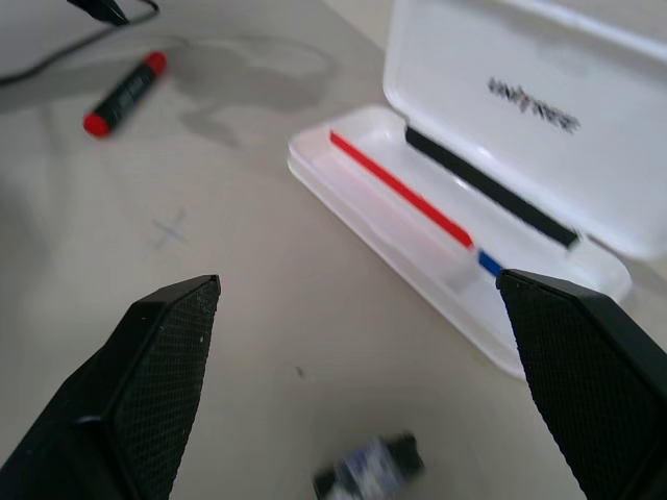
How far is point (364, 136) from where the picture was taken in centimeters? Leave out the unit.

31.6

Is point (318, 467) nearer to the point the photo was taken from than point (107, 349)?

no

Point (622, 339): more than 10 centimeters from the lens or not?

no

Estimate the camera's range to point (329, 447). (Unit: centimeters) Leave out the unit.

16.2

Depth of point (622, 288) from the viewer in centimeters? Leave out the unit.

21.6

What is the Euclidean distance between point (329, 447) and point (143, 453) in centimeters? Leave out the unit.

11.5

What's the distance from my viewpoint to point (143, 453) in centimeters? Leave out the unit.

6.1

